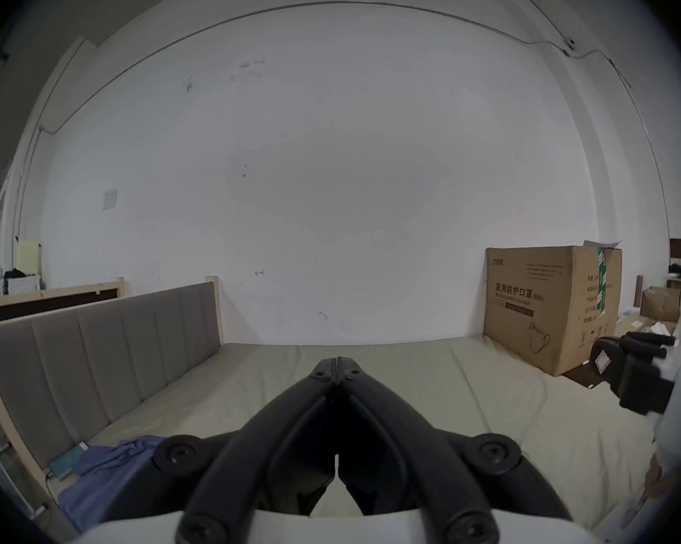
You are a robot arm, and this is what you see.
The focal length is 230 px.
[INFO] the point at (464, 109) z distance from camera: 107.4 centimetres
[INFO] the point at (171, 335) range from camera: 71.3 centimetres
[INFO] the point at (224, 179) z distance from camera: 110.8 centimetres
